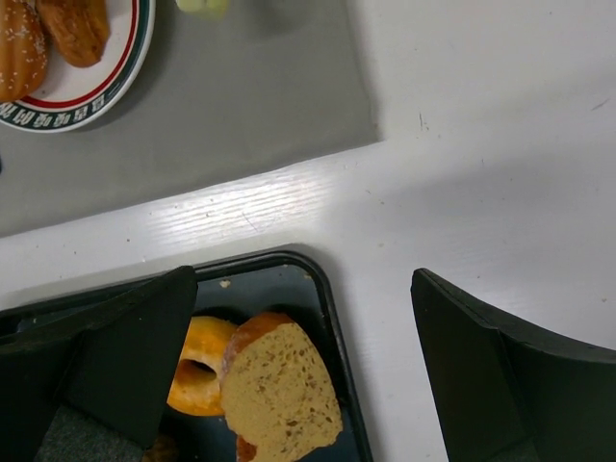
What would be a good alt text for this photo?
A gripper over a white table, with bread-like items in a dark tray and a patterned-rim plate of food on a grey mat.
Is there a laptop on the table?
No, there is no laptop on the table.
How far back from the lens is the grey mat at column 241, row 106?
roughly 11.6 in
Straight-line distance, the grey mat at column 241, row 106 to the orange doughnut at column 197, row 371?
roughly 8.9 in
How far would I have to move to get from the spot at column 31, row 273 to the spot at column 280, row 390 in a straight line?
roughly 10.6 in
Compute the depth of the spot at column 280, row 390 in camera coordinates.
roughly 11.3 in
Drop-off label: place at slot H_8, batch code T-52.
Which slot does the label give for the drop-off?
The label gives slot H_8.
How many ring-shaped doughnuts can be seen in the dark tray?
There is one ring-shaped doughnut in the dark tray.
